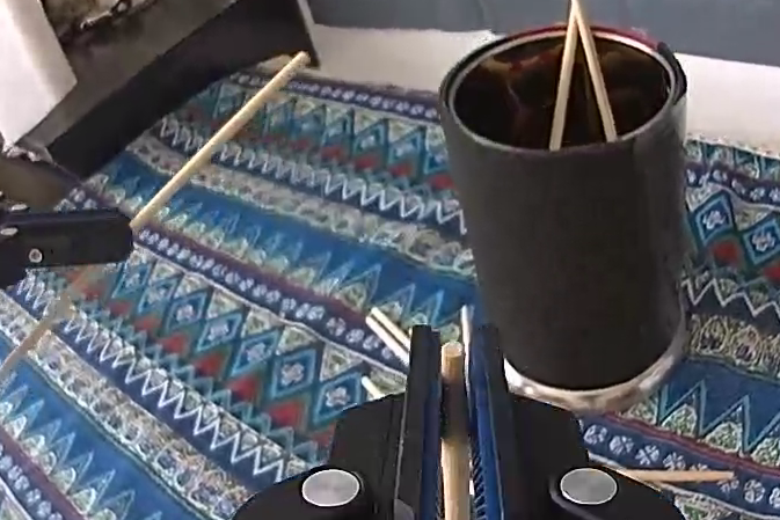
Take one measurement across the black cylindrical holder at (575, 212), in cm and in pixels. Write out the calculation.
True span ≈ 9.8 cm
Edges: (463, 218), (685, 216)
Apparent span = √((685 − 463)² + (218 − 216)²) = 222 px
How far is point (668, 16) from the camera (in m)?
0.571
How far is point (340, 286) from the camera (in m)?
0.455
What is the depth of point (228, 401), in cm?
39.9
